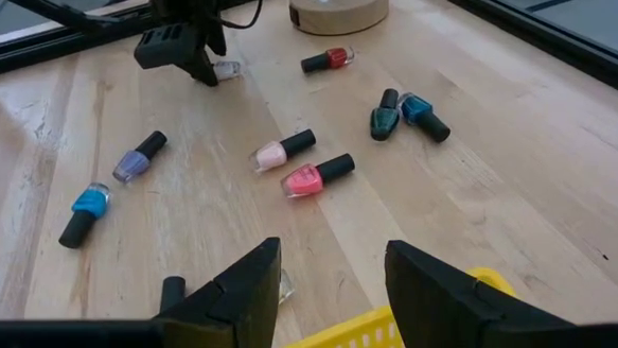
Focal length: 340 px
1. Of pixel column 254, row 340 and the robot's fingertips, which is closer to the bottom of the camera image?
Pixel column 254, row 340 is nearer the bottom of the camera image than the robot's fingertips.
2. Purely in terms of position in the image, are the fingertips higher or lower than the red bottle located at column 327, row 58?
In the image, the fingertips appear lower than the red bottle located at column 327, row 58.
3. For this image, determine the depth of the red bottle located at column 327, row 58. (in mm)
About 397 mm.
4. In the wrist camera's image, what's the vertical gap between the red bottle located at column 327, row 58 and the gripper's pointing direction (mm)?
Move 61 mm up.
